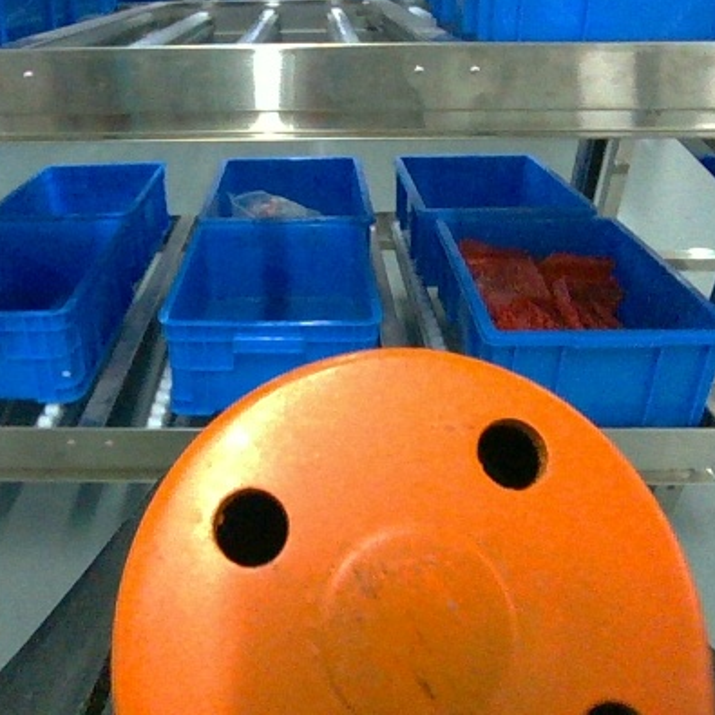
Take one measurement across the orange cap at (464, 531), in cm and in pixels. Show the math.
Real size ≈ 5.7 cm
Edges: (136, 531), (672, 531)
Apparent size = 672 − 136 = 536 px
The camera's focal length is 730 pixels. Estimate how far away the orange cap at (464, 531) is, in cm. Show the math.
Depth = focal length × real size ÷ apparent size = 730 × 5.7 ÷ 536 = 7.8 cm
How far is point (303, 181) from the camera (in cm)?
184.8
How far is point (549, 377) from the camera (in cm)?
103.5
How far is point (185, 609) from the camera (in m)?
0.073
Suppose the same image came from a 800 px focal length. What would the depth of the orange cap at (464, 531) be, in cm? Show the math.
Depth = focal length × real size ÷ apparent size = 800 × 5.7 ÷ 536 = 8.5 cm
